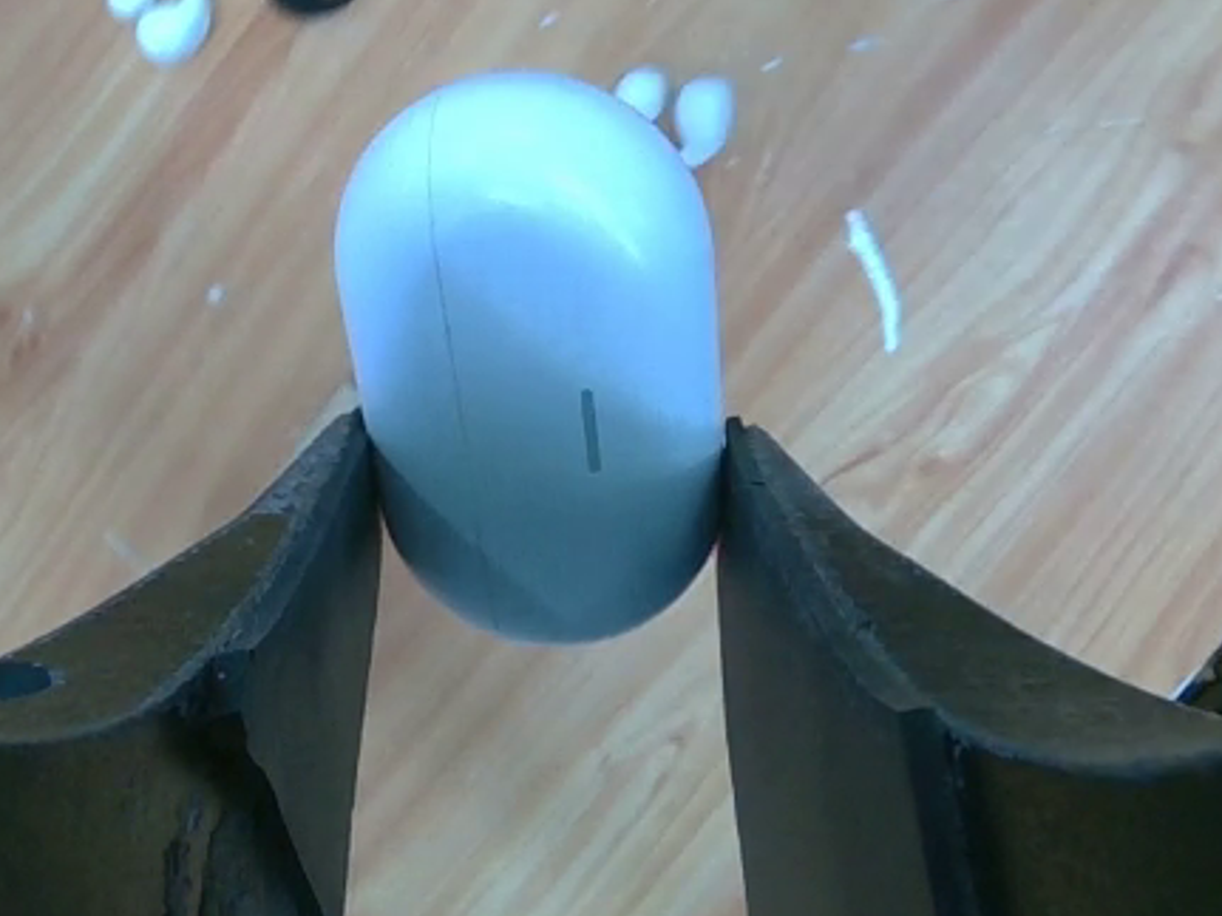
**What depth would a depth sensor at the camera report for the white charging case at pixel (523, 225)? No need to be exact.**
0.12 m.

**The white charging case at pixel (523, 225) — how long is it? No need to be exact.**
0.06 m.

**Any idea how wide the white charging case at pixel (523, 225) is? No need to be exact.**
0.04 m.

